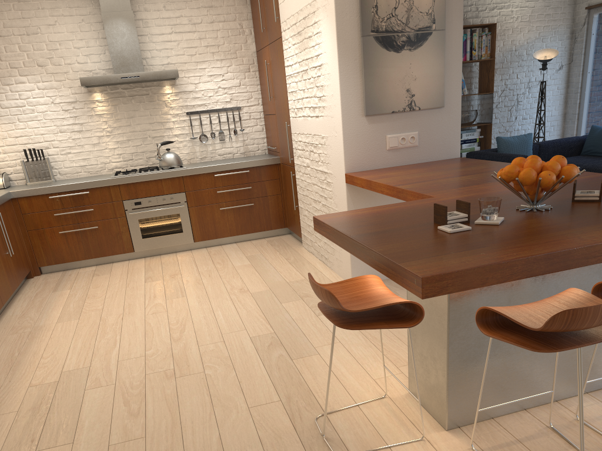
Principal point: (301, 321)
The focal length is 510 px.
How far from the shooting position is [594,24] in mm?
7277

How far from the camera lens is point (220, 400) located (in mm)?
2794

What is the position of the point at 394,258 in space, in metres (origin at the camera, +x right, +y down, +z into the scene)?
(0.32, -0.21, 1.76)

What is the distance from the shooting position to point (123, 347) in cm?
358

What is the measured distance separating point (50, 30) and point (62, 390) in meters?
4.30

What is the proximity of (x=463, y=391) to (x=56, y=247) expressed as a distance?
190 inches

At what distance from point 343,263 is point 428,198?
1.76 metres

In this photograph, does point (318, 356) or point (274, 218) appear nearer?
point (318, 356)

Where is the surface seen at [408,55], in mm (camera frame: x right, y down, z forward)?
(787, -1939, 3739)

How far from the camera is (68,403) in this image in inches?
115

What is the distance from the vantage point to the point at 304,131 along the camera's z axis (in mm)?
4746

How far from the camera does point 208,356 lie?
331cm

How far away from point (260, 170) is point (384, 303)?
423 cm

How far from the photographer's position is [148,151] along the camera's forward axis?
237 inches

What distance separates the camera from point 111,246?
5.70m

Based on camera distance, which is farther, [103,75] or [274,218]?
[274,218]

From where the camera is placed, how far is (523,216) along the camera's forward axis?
6.98 feet

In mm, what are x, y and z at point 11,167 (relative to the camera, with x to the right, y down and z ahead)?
(-3213, -1703, 5687)

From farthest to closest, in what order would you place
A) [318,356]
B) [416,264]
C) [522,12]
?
[522,12] > [318,356] > [416,264]

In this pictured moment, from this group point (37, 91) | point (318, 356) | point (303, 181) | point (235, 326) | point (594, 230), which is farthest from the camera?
point (37, 91)

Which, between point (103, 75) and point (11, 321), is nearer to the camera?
point (11, 321)

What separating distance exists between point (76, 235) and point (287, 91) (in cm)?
271

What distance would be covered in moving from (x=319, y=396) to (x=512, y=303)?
1079 mm
